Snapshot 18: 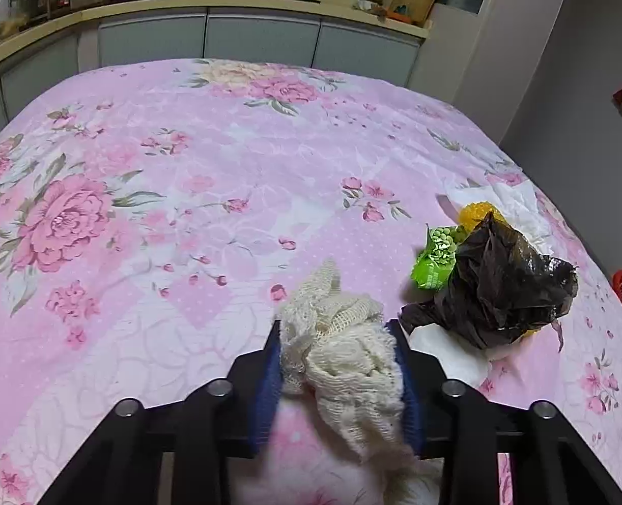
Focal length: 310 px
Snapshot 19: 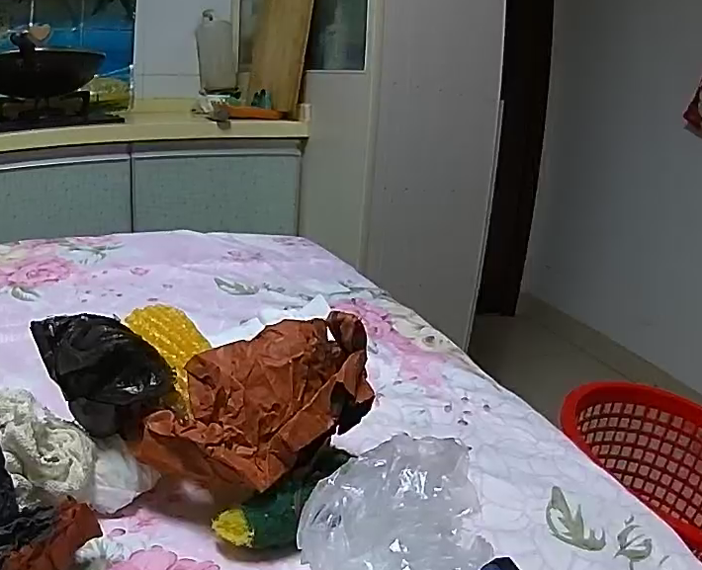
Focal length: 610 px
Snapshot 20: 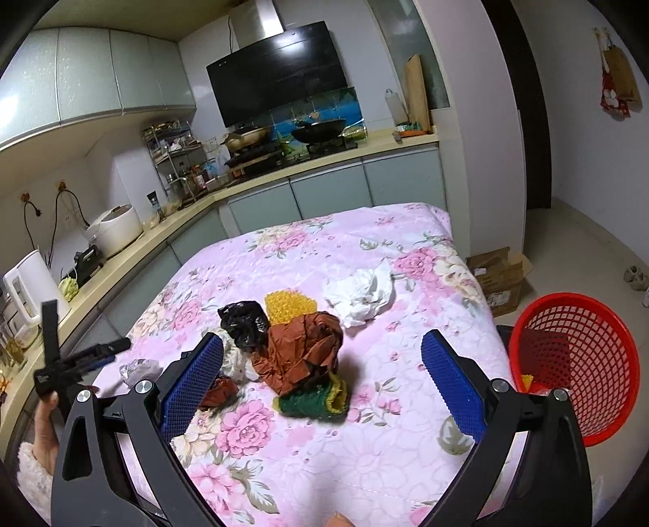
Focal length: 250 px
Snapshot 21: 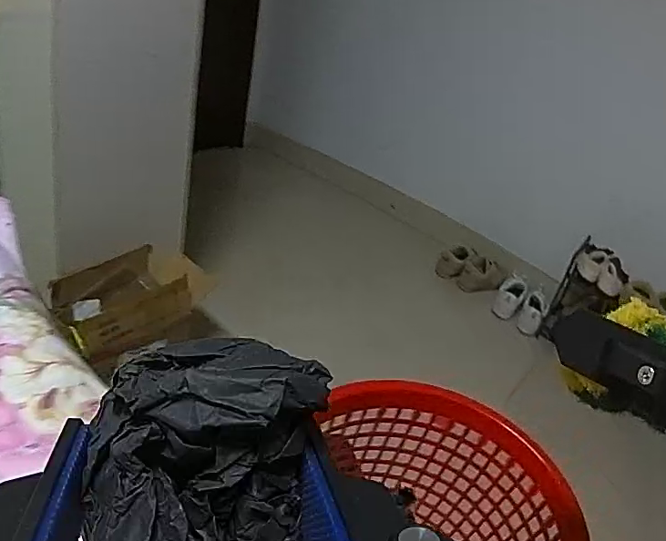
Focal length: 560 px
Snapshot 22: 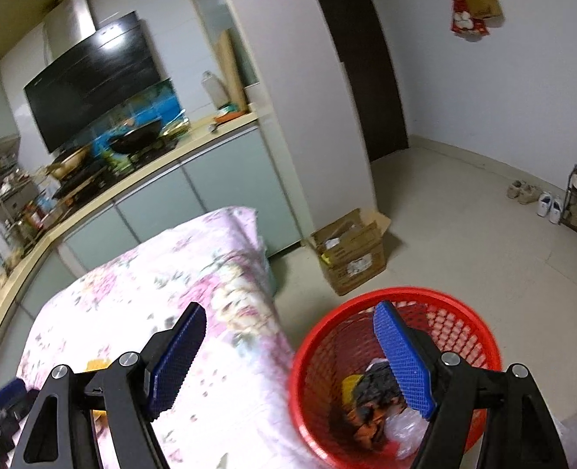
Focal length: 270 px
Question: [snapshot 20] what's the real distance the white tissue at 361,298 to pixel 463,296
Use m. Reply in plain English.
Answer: I'd say 0.124 m.

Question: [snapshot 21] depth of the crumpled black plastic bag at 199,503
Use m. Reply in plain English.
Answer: Estimated at 0.097 m.

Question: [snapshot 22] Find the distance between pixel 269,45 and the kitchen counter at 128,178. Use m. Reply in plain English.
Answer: It comes to 0.780 m.

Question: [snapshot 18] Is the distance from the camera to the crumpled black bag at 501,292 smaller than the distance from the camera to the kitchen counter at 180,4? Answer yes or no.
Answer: yes

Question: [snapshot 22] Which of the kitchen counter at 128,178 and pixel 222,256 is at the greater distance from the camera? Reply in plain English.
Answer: The kitchen counter at 128,178 lies farther out.

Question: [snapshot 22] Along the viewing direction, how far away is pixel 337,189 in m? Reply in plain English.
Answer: Depth: 1.074 m.

